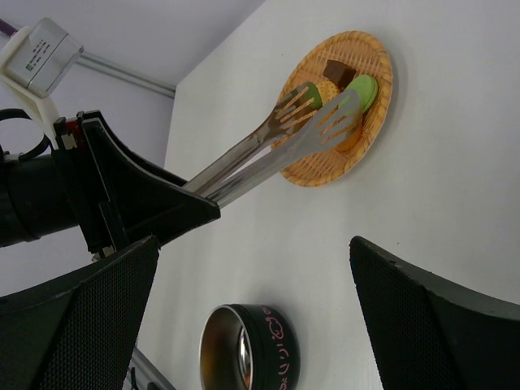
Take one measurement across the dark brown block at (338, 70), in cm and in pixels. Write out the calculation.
True size: about 2.1 cm
Edge pixels: (331, 80), (344, 64)
Size in the image = sqrt((344 - 331)^2 + (80 - 64)^2) = 21 px
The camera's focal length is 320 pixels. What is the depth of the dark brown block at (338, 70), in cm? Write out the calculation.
Depth = focal length * true size / size in the image = 320 * 2.1 / 21 = 32.0 cm
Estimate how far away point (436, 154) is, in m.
0.267
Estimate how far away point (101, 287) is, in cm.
9.6
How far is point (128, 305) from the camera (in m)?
0.116
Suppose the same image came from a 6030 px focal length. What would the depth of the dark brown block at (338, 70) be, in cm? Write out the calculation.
Depth = focal length * true size / size in the image = 6030 * 2.1 / 21 = 603.0 cm
